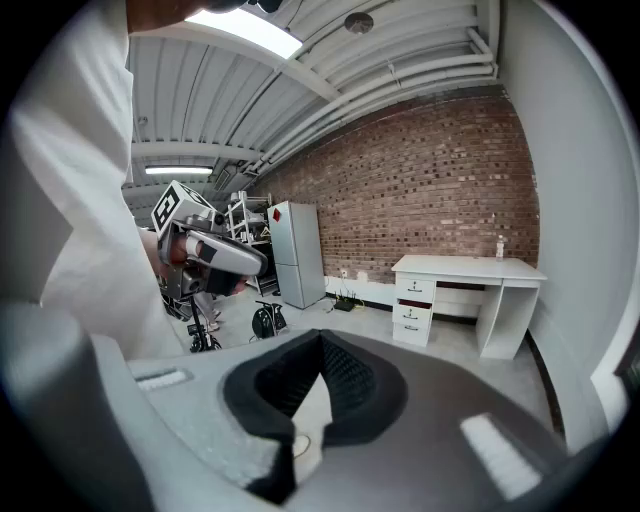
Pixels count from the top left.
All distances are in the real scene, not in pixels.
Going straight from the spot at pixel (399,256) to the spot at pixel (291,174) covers 2.6 m.
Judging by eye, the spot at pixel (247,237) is 3.1 m from the camera.
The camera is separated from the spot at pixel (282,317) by 1.5 m.
